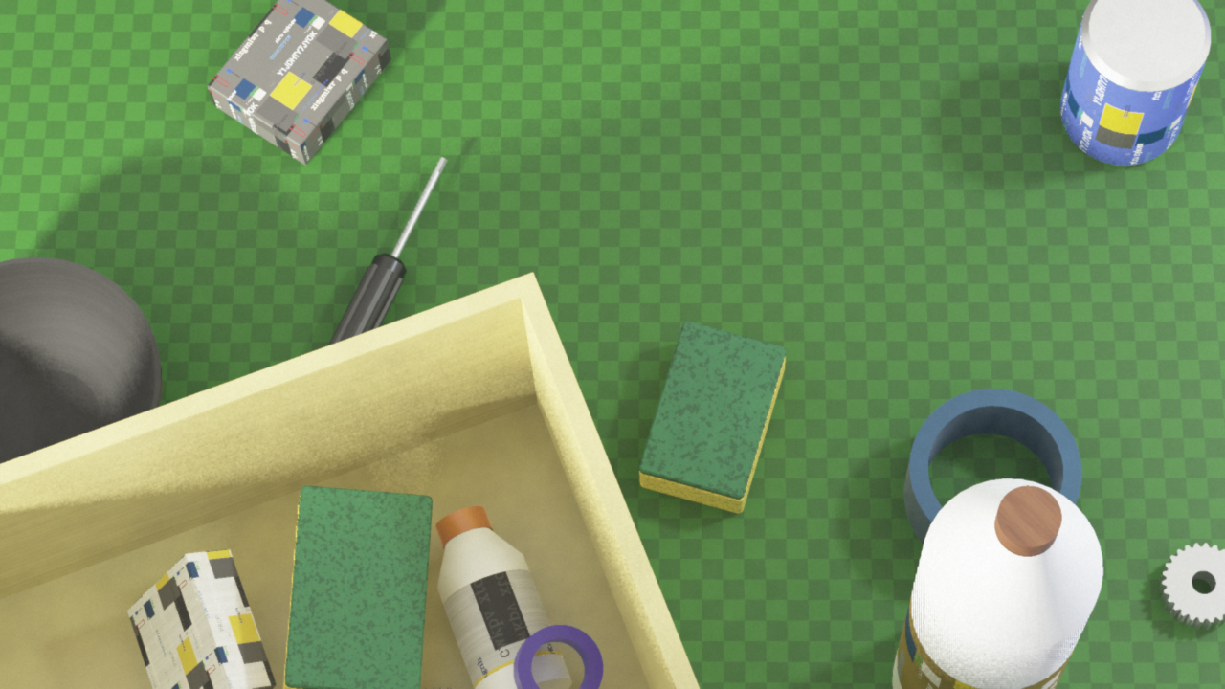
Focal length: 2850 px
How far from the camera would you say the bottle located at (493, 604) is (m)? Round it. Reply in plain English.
The bottle located at (493, 604) has a depth from the camera of 1.6 m.

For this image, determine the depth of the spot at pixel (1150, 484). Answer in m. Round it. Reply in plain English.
Along the camera's viewing axis, the spot at pixel (1150, 484) is 1.7 m out.

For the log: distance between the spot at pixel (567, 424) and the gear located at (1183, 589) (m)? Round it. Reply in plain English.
A straight line from the spot at pixel (567, 424) to the gear located at (1183, 589) would be 0.4 m long.

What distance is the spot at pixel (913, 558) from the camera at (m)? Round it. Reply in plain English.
The spot at pixel (913, 558) is at a depth of 1.6 m.

